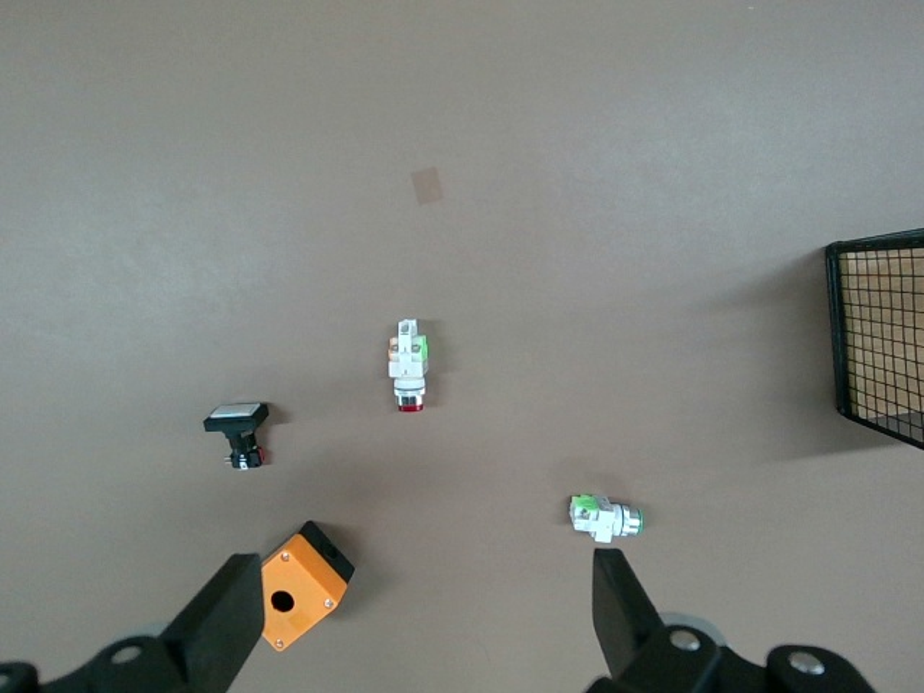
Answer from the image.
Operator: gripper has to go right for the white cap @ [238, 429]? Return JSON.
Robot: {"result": false}
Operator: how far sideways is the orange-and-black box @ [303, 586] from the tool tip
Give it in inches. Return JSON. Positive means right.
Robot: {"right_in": -5.4}
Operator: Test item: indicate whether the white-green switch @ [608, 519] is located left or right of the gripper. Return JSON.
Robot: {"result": "right"}
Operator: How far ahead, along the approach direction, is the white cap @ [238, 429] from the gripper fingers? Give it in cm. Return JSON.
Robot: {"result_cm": 34.9}
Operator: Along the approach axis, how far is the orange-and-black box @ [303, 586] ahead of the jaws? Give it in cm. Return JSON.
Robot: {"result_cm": 32.2}
